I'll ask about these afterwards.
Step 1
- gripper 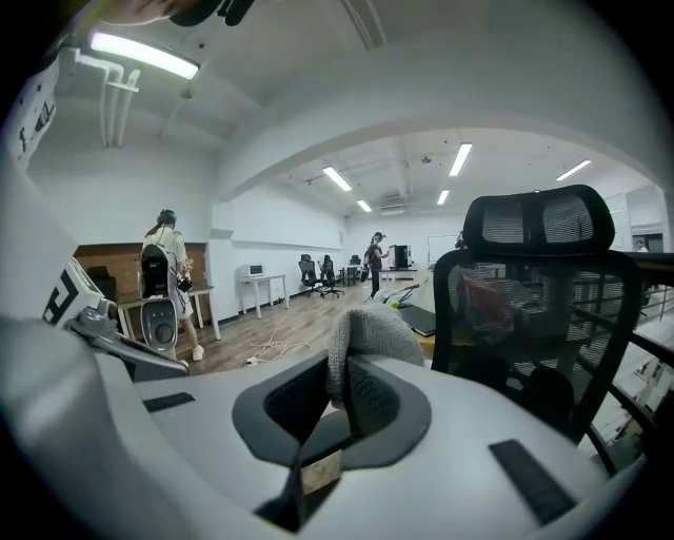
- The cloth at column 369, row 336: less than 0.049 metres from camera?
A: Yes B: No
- B
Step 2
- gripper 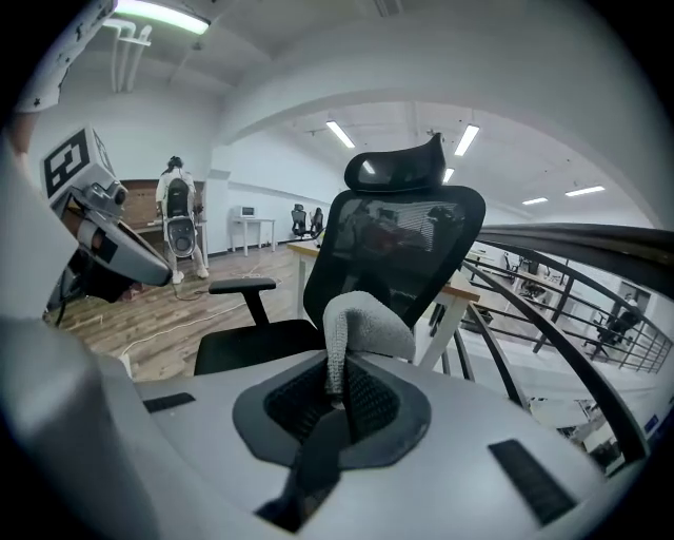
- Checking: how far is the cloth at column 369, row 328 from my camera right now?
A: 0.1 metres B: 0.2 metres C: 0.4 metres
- A
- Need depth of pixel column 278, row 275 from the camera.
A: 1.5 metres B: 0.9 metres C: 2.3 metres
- C
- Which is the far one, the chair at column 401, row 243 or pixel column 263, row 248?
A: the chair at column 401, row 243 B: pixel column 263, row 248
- B
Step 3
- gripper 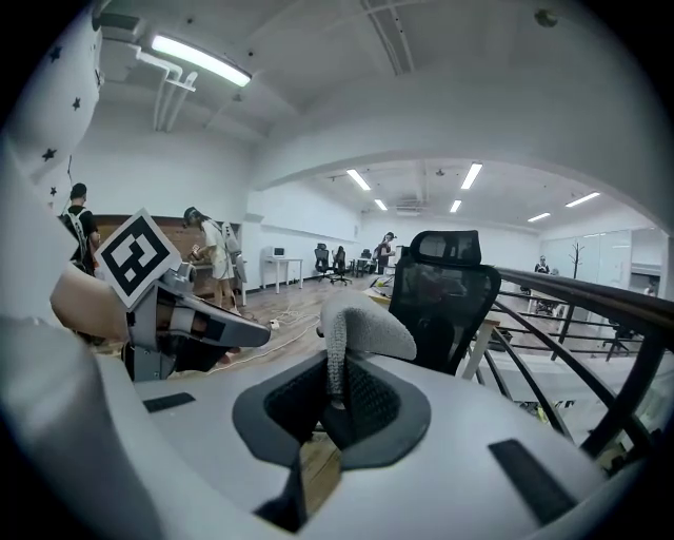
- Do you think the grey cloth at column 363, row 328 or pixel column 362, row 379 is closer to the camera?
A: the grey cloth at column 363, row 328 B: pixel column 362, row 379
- B
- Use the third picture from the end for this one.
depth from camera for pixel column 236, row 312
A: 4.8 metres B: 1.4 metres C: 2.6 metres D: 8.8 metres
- C
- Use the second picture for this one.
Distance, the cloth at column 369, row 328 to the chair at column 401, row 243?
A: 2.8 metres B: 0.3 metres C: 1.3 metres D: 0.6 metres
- B
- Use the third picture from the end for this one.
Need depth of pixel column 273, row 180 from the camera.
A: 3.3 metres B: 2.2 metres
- A
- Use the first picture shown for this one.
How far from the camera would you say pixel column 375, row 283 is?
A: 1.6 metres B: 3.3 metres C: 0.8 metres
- B
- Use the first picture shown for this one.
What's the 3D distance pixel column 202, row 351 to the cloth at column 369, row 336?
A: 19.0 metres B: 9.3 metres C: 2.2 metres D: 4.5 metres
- C
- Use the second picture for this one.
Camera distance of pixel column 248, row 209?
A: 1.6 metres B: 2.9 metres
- B
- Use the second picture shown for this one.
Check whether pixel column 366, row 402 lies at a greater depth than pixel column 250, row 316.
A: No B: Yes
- A
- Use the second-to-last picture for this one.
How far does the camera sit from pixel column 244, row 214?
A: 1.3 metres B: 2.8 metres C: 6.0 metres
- B
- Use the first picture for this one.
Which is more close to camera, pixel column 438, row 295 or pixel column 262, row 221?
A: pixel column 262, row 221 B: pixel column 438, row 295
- B
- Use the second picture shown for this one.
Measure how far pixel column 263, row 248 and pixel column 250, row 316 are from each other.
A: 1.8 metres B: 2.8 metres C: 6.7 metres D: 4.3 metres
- B
